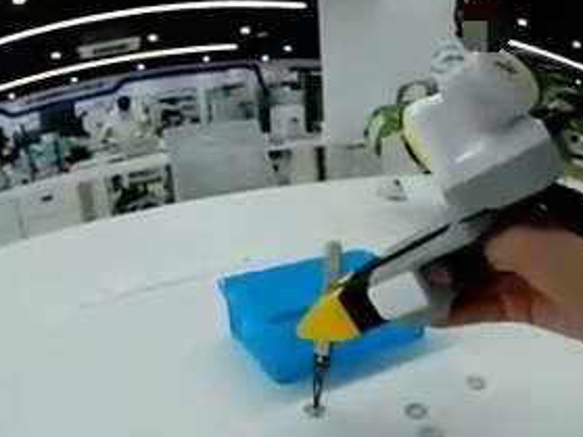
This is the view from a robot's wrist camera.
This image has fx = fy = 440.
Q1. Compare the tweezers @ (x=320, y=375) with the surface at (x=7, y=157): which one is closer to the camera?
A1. The tweezers @ (x=320, y=375)

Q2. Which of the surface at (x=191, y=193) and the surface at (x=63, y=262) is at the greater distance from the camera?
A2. The surface at (x=191, y=193)

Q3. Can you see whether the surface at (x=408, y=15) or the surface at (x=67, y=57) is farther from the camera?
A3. The surface at (x=67, y=57)

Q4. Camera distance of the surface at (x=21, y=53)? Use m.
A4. 4.49m

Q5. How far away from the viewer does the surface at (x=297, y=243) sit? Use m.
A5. 0.69m

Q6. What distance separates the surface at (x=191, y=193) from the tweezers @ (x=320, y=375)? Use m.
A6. 1.51m

